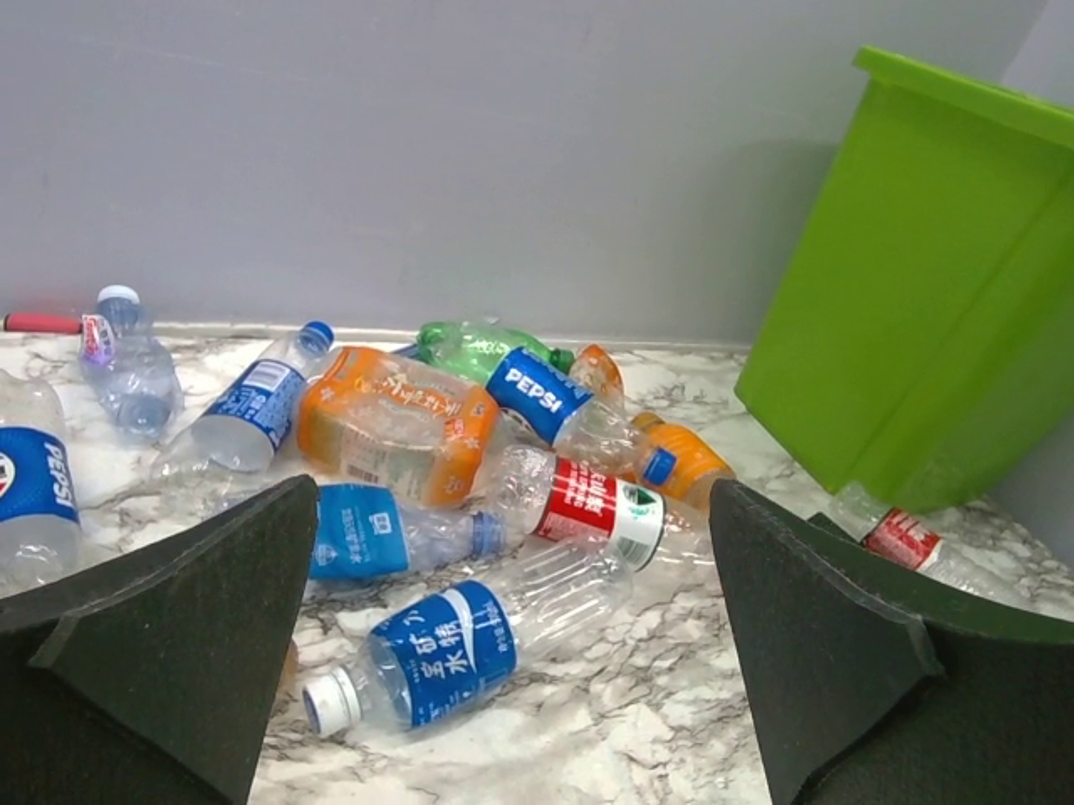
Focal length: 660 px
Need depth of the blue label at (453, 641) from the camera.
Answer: 37.1 cm.
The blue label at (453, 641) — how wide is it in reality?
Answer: 6.5 cm.
